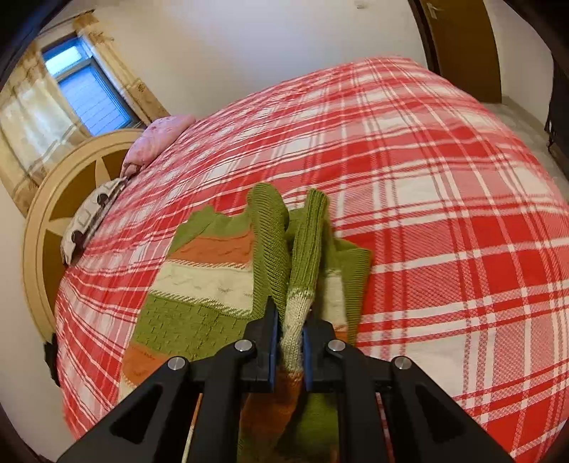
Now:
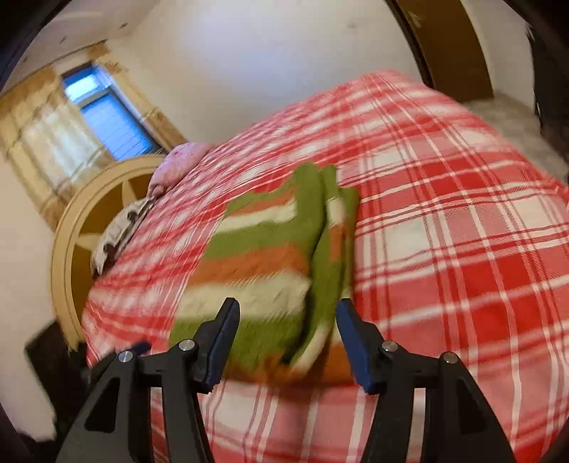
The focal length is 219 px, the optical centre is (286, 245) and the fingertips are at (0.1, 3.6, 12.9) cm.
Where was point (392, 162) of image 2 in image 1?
[425, 200]
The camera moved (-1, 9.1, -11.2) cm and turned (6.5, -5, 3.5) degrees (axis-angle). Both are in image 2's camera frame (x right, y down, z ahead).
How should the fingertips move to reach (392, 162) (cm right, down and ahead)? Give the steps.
Match in image 1: (425, 200)
Lens distortion: large, but it has little effect on this depth
With the camera's turn undone = (425, 200) rotated by (-6.5, 5, -3.5) degrees = (448, 214)
Shift in x = 448 - 392 = 56 px
Pixels from centre = 448 - 286 = 162 px
Depth = (focal length * move right - pixels from centre * move ahead) / shift = (219 * (-1) - 162 * (-11.2)) / 56 = (-219 - (-1814.4)) / 56 = 1595.4 / 56 = 28.5 cm
Right of the camera: about 15.9 cm
Down from the camera: about -12.4 cm
From the fingertips = (right, down, depth) - fingertips = (15.9, -12.4, 28.5) - (0.1, 3.6, 12.9) = (15.8, -16.0, 15.6) cm
Between the fingers? no
